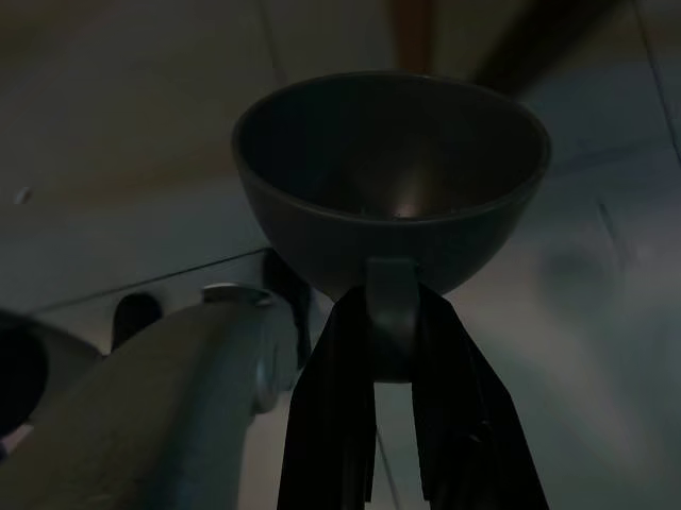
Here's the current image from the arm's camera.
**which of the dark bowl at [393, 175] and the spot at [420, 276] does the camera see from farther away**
dark bowl at [393, 175]

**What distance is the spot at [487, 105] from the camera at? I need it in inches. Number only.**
5.9

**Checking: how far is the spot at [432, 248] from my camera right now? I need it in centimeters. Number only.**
10.3

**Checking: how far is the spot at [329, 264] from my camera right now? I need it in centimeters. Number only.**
11.2

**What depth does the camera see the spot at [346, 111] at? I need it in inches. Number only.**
6.6

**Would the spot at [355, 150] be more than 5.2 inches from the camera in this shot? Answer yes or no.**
yes

